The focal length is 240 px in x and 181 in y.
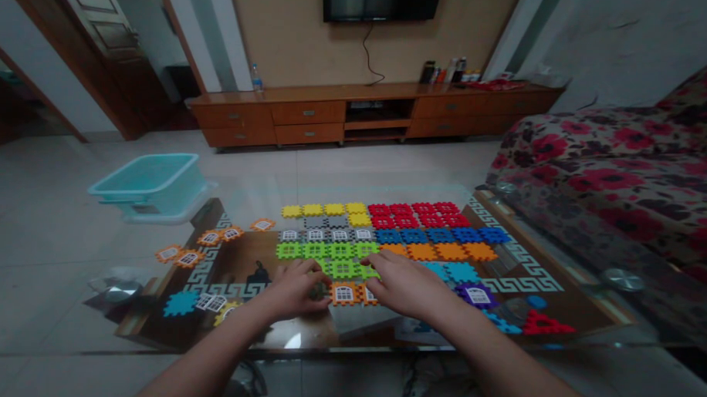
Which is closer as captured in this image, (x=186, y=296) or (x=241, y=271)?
(x=186, y=296)

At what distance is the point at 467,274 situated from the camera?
0.478 metres

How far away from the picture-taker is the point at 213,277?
2.444 ft

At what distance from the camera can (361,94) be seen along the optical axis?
6.446 ft

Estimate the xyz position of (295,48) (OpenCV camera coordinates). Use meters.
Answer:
(-0.410, -1.383, 1.715)

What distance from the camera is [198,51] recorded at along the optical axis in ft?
5.113

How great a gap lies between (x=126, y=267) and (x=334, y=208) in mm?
599

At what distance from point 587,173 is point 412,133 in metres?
1.164

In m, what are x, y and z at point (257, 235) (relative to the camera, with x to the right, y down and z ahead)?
(-0.413, 0.209, 0.972)

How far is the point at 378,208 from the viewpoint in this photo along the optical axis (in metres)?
0.645

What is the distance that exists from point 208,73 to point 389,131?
1.429m

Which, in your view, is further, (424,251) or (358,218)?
(358,218)

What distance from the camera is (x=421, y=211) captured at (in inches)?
25.69

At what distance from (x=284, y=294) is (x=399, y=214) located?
0.393 m

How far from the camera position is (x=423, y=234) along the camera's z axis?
0.570m

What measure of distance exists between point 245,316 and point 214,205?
2.047ft

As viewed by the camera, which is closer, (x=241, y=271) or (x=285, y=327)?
(x=285, y=327)

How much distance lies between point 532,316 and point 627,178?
826 millimetres

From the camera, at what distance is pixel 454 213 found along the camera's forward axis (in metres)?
0.653

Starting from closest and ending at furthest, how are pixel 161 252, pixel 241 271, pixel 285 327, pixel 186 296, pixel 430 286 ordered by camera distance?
pixel 430 286
pixel 186 296
pixel 161 252
pixel 285 327
pixel 241 271

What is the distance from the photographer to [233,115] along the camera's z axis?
1621mm

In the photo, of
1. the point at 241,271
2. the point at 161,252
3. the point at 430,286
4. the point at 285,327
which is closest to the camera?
the point at 430,286

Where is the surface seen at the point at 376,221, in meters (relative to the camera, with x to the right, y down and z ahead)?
(0.055, 0.075, 0.598)
